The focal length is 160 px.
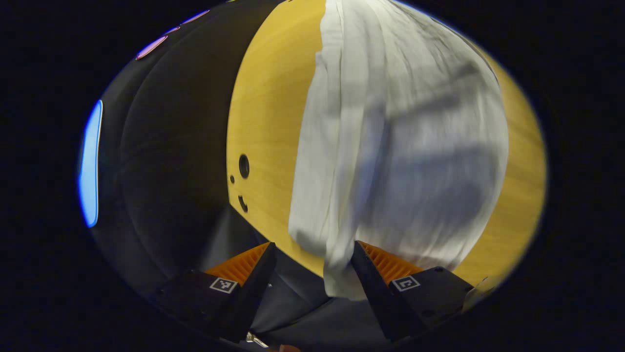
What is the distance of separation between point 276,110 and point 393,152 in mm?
206

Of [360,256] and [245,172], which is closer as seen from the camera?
[360,256]

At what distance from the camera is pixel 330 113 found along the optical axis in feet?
0.489

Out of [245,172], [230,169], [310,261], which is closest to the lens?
[310,261]

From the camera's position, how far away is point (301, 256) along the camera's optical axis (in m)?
0.236

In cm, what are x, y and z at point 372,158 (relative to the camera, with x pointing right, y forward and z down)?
(5.0, 12.1, -1.9)

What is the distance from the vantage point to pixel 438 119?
0.082m

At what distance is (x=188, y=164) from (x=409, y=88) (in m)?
0.455

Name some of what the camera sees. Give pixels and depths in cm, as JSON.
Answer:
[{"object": "wooden table", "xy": [263, 112], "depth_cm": 26.4}]

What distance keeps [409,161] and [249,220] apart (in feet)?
1.234

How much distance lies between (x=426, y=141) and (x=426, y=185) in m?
0.039

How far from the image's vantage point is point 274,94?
236mm

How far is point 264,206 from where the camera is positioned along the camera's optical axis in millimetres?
295

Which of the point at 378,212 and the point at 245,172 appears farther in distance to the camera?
the point at 245,172

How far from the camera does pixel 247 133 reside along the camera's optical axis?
0.315m

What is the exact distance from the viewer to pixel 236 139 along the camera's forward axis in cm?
36.4

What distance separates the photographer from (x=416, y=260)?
0.099 metres

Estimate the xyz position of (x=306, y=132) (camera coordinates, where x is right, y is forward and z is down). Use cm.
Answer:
(-0.7, 17.7, -6.2)
